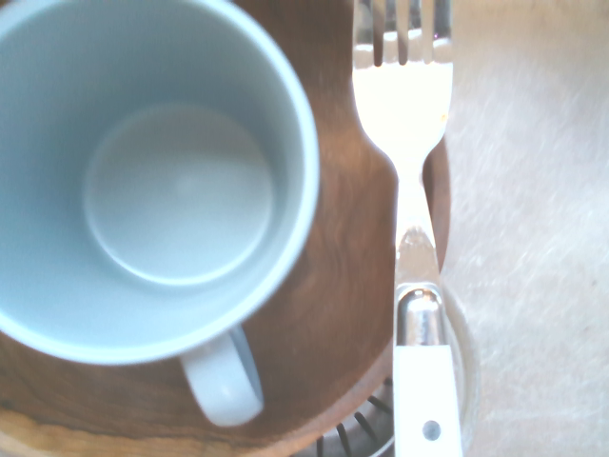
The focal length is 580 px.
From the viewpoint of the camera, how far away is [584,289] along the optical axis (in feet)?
0.690

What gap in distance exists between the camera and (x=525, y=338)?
0.210 meters

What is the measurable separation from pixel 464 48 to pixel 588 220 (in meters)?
0.077

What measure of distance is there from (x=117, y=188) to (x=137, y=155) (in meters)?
0.012

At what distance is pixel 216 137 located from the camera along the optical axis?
185mm

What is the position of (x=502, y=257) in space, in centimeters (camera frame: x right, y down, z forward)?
(7.1, 1.2, 21.0)

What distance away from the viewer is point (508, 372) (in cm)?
21.0

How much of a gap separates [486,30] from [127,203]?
0.139m

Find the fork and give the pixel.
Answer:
(405, 105)

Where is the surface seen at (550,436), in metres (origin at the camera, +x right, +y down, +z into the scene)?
(0.088, 0.076, 0.208)

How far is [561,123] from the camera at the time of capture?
0.692 feet

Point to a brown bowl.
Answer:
(334, 287)

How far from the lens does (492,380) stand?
21.0cm

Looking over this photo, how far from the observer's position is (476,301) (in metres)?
0.210

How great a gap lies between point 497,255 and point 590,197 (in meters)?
0.040

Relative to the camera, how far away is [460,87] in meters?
0.207

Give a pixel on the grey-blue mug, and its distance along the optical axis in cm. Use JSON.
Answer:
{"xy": [180, 180], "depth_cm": 18.5}
